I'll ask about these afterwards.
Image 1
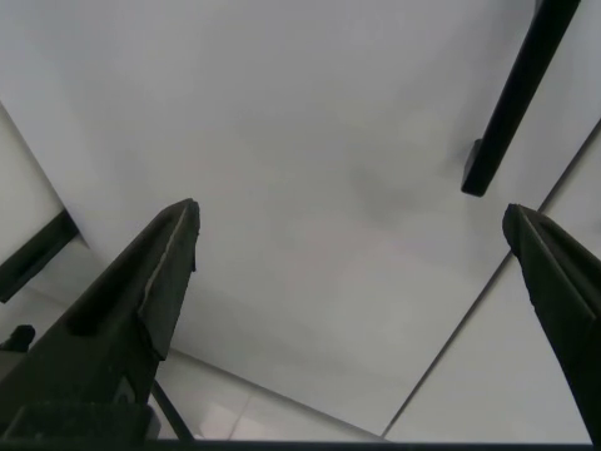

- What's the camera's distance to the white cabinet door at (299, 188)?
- 0.275 meters.
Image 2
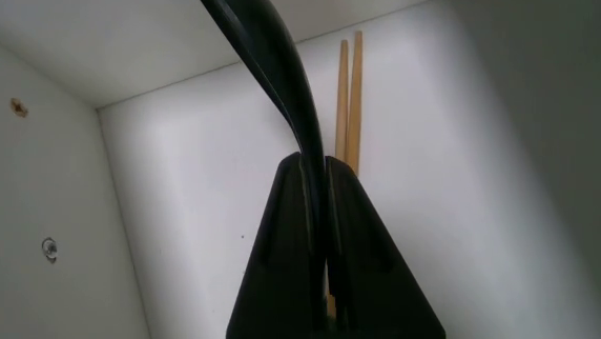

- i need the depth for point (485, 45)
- 0.236 meters.
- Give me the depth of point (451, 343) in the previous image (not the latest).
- 0.314 meters.
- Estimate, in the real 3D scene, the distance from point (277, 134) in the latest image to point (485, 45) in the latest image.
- 0.153 meters.
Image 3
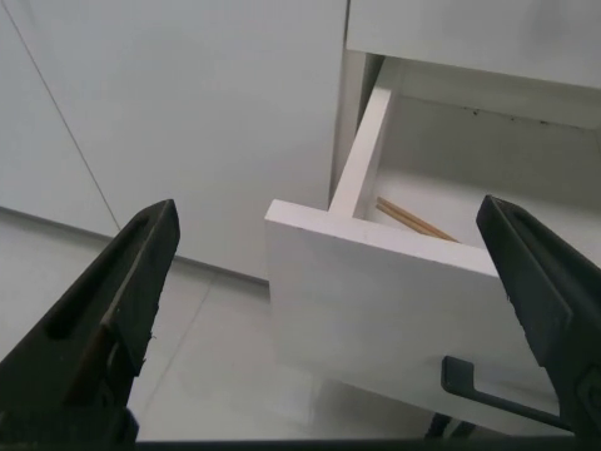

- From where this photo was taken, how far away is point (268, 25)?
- 0.388 meters.
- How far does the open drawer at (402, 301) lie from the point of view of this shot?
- 0.258 meters.
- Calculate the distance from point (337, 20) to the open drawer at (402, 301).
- 0.259 meters.
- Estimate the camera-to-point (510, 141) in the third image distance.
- 0.567 meters.
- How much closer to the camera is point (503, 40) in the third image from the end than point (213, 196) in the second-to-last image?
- 0.047 meters.
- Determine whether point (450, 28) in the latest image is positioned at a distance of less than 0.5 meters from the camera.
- Yes.
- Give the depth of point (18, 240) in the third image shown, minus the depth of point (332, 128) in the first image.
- 0.739 meters.
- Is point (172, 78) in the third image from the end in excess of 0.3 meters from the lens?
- No.
